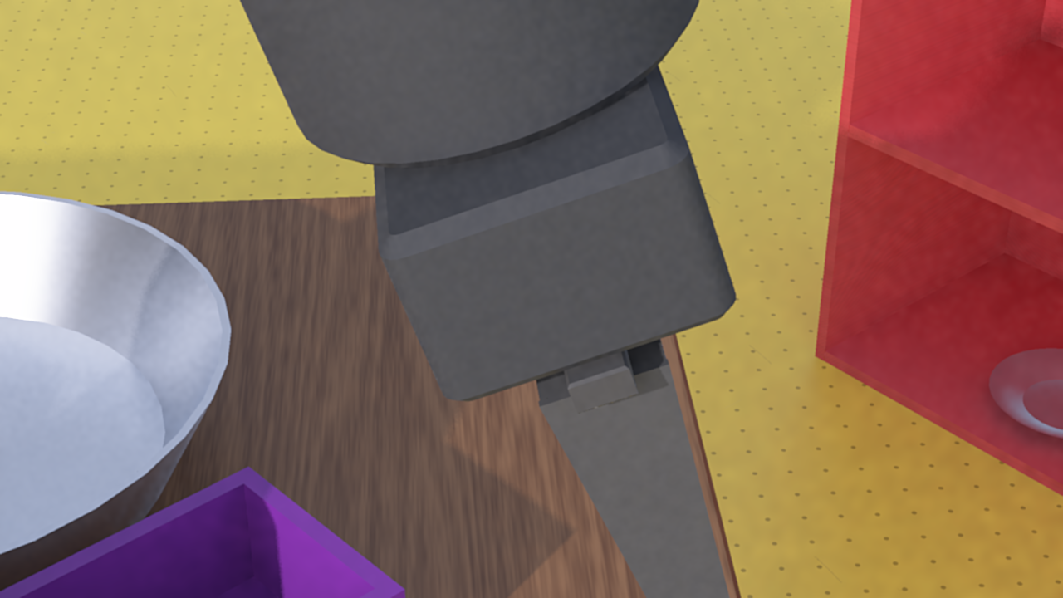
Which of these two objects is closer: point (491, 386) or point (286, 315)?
point (491, 386)

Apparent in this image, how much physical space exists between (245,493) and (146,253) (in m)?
0.154

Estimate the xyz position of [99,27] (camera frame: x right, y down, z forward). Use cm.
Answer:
(-60.9, -38.2, 252.0)

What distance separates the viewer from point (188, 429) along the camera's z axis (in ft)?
1.873

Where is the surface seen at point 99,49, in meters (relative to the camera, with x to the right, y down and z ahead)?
(-0.594, -0.343, 2.458)

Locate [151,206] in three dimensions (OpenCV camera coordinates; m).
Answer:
(-0.167, -0.041, 0.785)

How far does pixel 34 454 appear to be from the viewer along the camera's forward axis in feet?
2.058

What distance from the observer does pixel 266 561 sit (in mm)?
563

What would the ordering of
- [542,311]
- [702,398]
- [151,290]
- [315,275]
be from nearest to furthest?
[542,311] < [151,290] < [315,275] < [702,398]

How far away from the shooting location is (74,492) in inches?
24.00

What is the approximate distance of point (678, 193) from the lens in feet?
0.855

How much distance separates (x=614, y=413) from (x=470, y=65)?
0.207 ft

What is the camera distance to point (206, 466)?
62.8 centimetres

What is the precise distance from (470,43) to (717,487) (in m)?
1.415

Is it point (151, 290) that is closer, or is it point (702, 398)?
point (151, 290)

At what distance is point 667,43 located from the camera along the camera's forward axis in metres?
0.274

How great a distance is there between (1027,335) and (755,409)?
312mm

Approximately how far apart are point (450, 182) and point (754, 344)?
5.231 feet

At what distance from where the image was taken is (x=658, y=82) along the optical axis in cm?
27.7

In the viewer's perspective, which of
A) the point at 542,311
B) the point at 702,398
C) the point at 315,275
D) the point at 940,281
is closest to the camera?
the point at 542,311

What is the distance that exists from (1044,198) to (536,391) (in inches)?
39.36

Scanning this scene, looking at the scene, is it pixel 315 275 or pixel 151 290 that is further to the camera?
pixel 315 275

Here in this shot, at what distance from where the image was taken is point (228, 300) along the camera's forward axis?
720 mm
